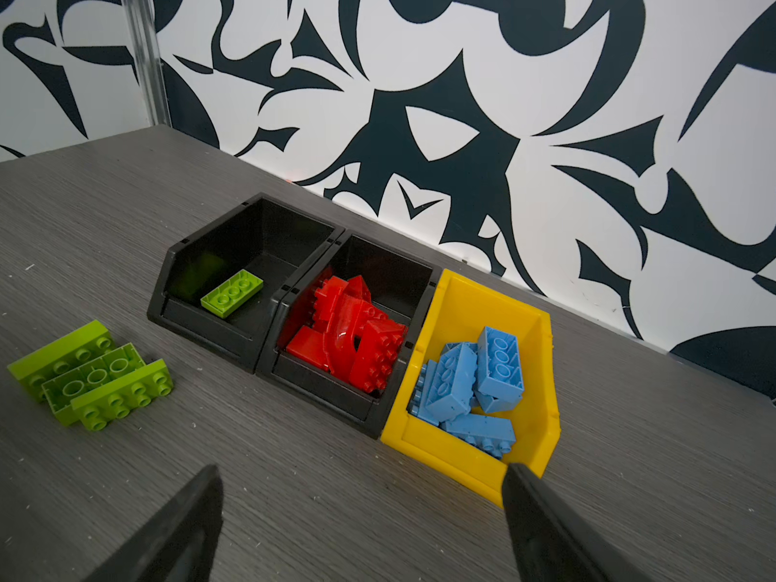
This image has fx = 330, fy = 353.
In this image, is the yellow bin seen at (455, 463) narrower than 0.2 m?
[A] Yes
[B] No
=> [A]
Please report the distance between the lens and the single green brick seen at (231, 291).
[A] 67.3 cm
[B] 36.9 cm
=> [B]
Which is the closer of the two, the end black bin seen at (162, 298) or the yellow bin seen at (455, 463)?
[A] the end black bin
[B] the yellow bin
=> [B]
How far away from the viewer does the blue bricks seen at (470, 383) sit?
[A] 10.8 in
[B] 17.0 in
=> [A]
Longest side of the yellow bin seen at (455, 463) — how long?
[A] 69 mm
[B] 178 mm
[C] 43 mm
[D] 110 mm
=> [B]
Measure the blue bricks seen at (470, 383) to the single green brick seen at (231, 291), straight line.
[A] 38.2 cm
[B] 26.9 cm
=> [B]
